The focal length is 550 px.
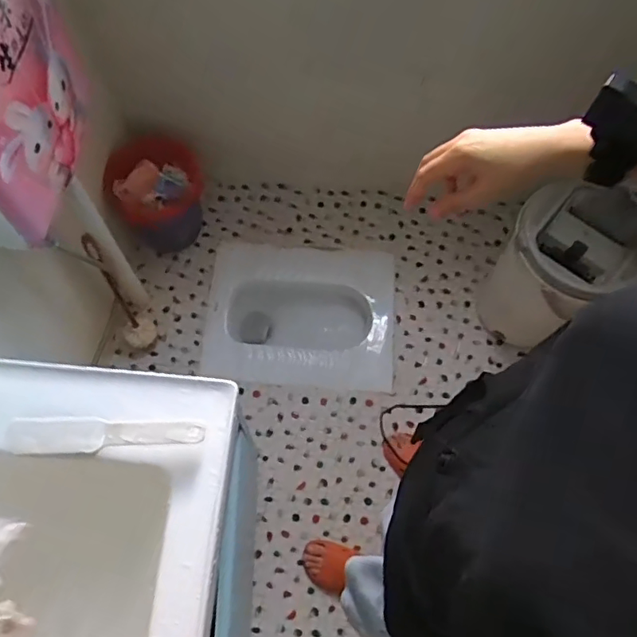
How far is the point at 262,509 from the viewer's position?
4.259 ft

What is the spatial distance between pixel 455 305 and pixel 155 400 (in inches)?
41.88

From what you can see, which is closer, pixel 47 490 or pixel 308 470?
pixel 47 490

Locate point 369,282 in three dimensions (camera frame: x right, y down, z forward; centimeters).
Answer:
(13.7, -9.5, 154.1)

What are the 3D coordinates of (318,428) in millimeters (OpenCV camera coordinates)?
(-5, 286, 1390)

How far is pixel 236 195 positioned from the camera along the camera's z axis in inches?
64.02

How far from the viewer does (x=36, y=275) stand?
3.349 ft

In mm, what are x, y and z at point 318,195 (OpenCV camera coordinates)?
(-7, -357, 1651)

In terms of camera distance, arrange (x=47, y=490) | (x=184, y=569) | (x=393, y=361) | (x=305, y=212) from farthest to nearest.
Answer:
1. (x=305, y=212)
2. (x=393, y=361)
3. (x=47, y=490)
4. (x=184, y=569)

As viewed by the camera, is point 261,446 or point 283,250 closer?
point 261,446

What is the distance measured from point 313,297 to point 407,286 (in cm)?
26.4

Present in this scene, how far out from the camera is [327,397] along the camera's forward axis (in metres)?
1.420

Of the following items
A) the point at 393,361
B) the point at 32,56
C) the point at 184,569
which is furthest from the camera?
the point at 393,361

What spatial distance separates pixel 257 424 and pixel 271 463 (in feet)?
0.345

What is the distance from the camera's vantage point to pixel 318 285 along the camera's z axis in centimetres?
155.1

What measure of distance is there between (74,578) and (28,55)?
0.691 m

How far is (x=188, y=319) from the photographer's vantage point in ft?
4.878

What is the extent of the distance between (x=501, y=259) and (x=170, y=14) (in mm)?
995

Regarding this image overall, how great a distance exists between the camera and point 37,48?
0.780 m

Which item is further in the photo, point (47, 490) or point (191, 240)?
point (191, 240)

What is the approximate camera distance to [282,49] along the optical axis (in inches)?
53.79

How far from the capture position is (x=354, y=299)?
1.545 metres

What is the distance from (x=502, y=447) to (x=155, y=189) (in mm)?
1210
